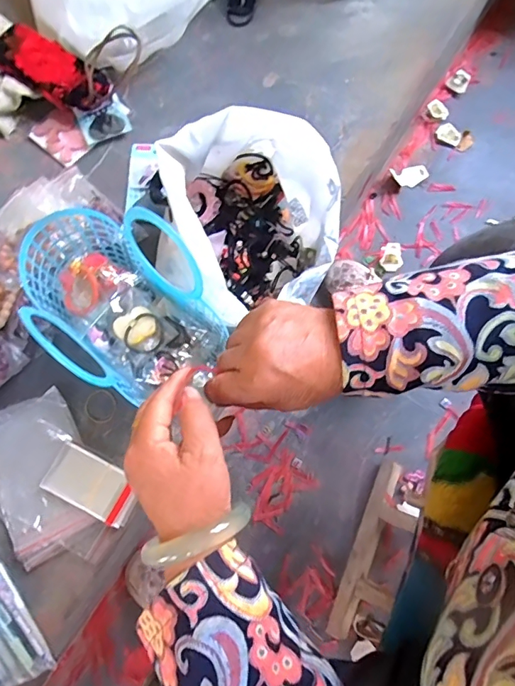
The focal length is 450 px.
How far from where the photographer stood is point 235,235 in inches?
24.40

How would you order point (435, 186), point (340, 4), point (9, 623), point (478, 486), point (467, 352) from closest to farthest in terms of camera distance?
1. point (467, 352)
2. point (478, 486)
3. point (9, 623)
4. point (340, 4)
5. point (435, 186)

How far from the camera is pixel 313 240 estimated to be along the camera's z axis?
618 millimetres

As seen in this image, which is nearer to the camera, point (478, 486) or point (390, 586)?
point (478, 486)

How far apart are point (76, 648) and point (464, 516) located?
64.3 centimetres

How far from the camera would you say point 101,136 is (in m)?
0.726

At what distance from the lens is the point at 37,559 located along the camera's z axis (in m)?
0.567

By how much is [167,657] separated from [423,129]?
1024mm

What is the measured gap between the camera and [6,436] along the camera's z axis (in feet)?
1.970

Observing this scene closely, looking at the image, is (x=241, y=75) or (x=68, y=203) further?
(x=241, y=75)

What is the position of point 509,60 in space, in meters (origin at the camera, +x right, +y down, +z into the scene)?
(0.557, -0.624, 0.989)

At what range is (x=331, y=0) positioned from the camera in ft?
2.612

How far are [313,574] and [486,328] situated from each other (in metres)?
0.610

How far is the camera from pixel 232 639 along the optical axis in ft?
0.838

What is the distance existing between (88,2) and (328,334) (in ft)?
2.405

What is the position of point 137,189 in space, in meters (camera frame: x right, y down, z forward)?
(-0.187, -0.241, 0.702)

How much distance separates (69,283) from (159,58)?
475 millimetres

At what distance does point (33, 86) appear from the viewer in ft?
2.277

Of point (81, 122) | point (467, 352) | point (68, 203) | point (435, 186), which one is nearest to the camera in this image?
point (467, 352)

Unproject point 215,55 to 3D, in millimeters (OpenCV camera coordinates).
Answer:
(-73, -497, 774)

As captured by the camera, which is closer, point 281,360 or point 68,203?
point 281,360

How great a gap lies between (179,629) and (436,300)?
26.3 cm

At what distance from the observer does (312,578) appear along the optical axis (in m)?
0.751
